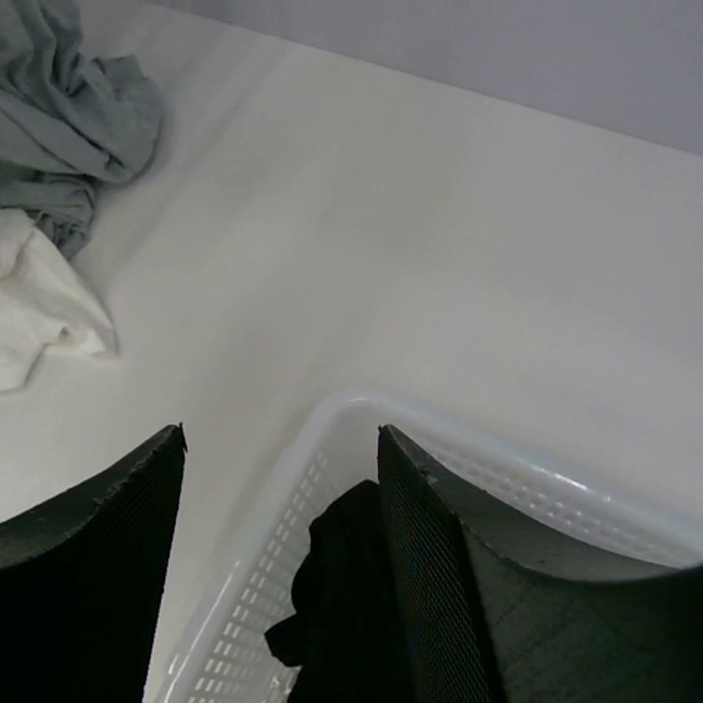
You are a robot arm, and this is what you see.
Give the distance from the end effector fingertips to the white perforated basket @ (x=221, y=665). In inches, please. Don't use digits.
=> nine inches
